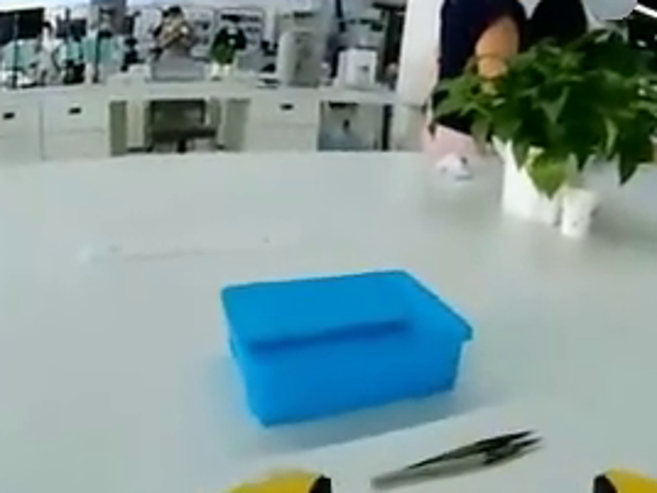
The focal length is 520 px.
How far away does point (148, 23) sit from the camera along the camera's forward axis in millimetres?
4946

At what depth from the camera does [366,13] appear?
5024 millimetres

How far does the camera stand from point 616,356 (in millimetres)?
416

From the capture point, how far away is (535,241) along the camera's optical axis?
2.362 feet

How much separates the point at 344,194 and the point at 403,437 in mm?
614

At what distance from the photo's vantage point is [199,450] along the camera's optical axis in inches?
12.20

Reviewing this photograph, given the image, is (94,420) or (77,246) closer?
(94,420)

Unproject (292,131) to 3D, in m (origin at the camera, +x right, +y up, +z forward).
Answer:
(-0.221, 0.661, 2.957)

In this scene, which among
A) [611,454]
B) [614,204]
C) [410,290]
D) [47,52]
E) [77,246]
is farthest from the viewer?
[47,52]

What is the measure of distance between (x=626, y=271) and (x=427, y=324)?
15.04 inches

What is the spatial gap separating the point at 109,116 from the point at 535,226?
7.803 feet

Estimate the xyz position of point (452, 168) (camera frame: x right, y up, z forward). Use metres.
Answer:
(0.272, 0.176, 1.117)

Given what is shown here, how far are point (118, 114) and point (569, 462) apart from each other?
10.139ft

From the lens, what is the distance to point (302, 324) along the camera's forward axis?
0.442 meters

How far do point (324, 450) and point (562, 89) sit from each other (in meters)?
0.611

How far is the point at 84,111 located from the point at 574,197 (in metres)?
2.463

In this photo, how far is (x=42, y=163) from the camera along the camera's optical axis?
1040 mm

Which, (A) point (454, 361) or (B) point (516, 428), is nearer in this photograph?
(B) point (516, 428)

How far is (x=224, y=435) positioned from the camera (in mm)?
324

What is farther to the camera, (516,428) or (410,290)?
(410,290)

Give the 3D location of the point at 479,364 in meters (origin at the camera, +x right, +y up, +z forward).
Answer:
(0.124, -0.099, 0.412)

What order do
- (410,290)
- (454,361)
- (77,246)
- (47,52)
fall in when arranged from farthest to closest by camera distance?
1. (47,52)
2. (77,246)
3. (410,290)
4. (454,361)

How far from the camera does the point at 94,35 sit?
4.695 metres
